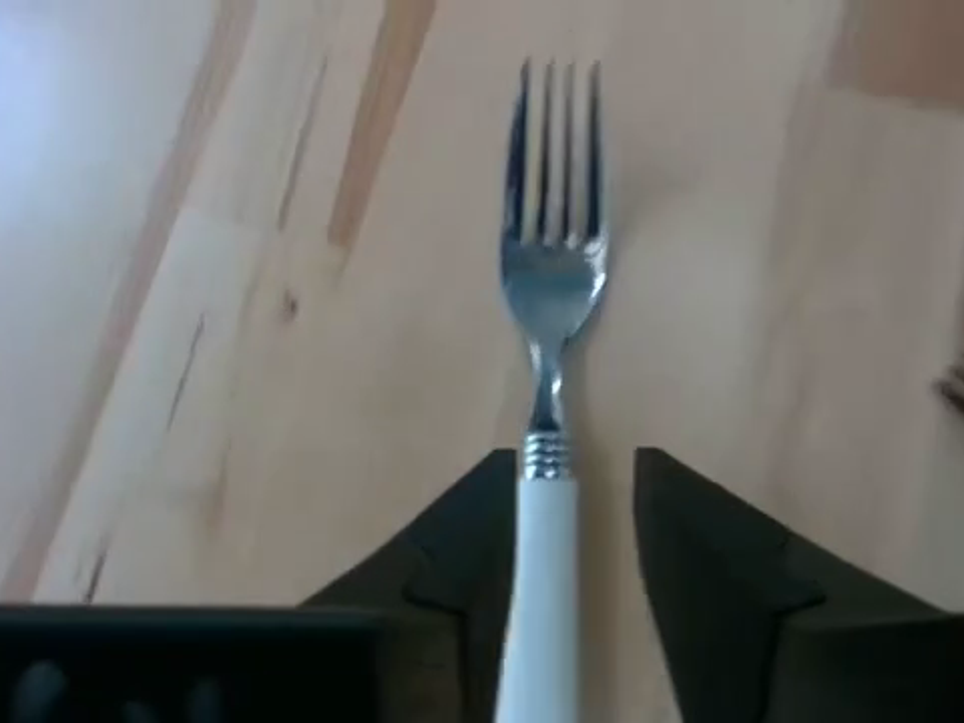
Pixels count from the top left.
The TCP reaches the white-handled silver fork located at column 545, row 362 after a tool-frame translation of 0.006 meters to the left, 0.011 meters up and 0.027 meters forward.
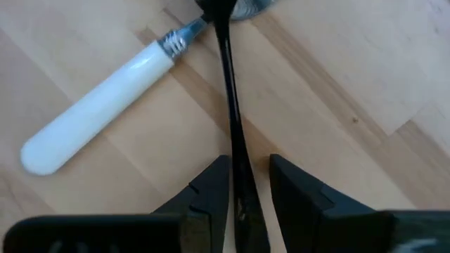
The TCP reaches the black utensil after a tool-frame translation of 0.011 meters to the left, 0.038 meters up and 0.002 meters forward.
